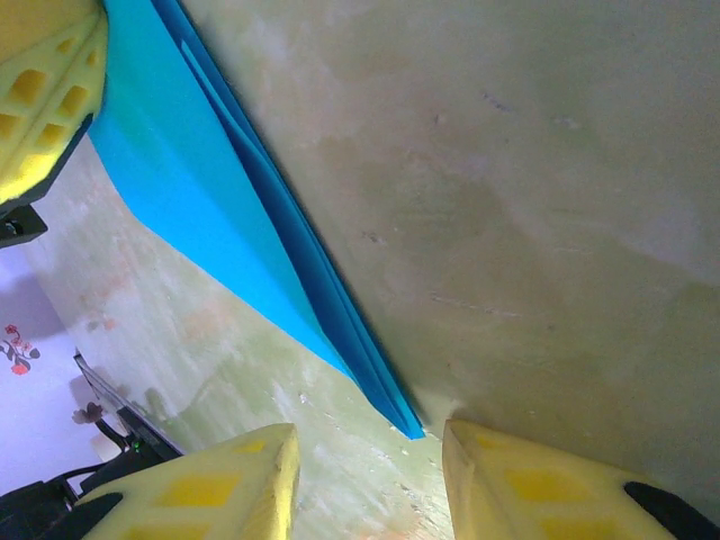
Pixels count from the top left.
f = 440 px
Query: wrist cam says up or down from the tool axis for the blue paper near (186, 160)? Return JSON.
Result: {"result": "up"}
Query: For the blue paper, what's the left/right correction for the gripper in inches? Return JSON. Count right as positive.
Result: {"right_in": -1.9}
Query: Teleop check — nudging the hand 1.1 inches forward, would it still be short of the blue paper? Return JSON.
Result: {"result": true}
